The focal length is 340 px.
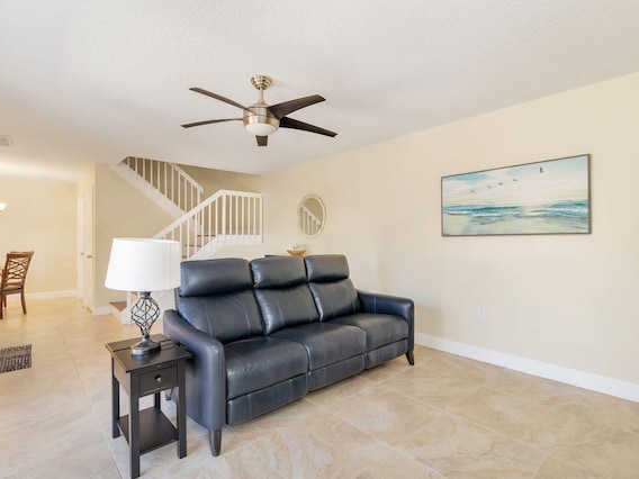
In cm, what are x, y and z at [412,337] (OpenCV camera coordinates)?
(89, 94, 327)

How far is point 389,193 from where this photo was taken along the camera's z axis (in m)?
4.25

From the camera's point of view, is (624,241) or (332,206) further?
(332,206)

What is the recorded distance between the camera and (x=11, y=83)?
2.69m

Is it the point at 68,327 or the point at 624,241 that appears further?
the point at 68,327

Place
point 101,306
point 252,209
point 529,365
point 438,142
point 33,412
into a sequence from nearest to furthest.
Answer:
1. point 33,412
2. point 529,365
3. point 438,142
4. point 101,306
5. point 252,209

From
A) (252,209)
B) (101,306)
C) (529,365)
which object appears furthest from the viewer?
(252,209)

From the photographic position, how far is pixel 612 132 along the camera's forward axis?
2.65 m

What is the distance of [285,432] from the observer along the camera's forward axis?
2.18 m

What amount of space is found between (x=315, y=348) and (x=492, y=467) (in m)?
1.26

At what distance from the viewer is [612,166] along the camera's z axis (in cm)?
265

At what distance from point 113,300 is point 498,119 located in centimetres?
605

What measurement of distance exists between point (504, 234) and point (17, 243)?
836cm

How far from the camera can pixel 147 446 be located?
191 centimetres

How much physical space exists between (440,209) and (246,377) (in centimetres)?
267

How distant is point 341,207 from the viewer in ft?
16.1

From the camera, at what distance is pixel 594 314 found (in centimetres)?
275

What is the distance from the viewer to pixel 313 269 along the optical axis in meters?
3.39

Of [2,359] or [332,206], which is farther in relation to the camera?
[332,206]

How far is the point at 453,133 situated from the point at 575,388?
2581 mm

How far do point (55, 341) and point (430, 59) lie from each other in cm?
492

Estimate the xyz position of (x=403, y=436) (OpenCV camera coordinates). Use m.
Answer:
(0.52, 1.23, 2.12)

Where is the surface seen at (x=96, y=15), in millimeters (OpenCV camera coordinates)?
(-1226, -1234, 1899)
